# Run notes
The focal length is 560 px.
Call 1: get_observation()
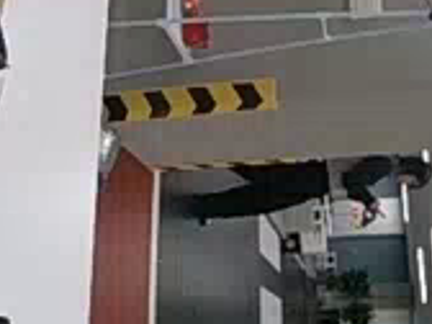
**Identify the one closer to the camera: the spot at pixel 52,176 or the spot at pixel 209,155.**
spot at pixel 52,176

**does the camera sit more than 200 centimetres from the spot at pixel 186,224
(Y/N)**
Y

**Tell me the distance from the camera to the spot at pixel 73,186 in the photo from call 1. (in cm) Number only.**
51

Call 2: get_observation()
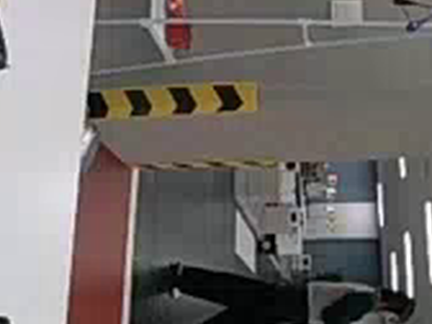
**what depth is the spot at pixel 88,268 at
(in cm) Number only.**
258

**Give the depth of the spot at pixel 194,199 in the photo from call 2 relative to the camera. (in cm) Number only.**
473

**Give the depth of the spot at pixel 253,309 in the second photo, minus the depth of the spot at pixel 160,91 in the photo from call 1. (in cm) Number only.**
183

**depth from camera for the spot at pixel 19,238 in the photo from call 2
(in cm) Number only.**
46

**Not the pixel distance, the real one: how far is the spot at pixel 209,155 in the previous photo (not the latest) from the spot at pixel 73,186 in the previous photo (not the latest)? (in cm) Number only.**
232

